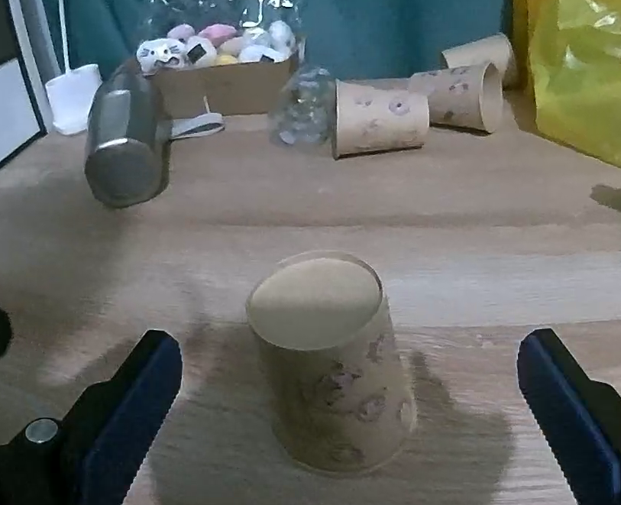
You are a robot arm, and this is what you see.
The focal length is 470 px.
> How far off is point column 241, row 349 from whoever took this picture?
Options: 0.171 m | 0.111 m | 0.264 m | 0.072 m
0.264 m
> How far off is point column 307, row 369 from whoever took this picture?
Options: 0.262 m | 0.159 m | 0.431 m
0.159 m
> How far off is point column 493, row 485 from whoever took this picture?
Options: 0.176 m | 0.022 m | 0.088 m | 0.044 m
0.176 m
> How far off is point column 240, row 247 from whoever took this picture?
Options: 0.607 m | 0.110 m | 0.194 m | 0.344 m
0.344 m
> How far off is point column 256, row 429 from whoever took this picture?
Options: 0.357 m | 0.221 m | 0.137 m
0.221 m
> How far off is point column 472, row 396 from whoever took this picture?
Options: 0.215 m | 0.129 m | 0.360 m
0.215 m
> Find the depth of point column 1, row 164.
Options: 0.553 m | 0.261 m | 0.123 m | 0.058 m
0.553 m
> Measure how far point column 493, row 485 and point column 240, row 247 are from each other.
Options: 0.236 m | 0.461 m
0.236 m
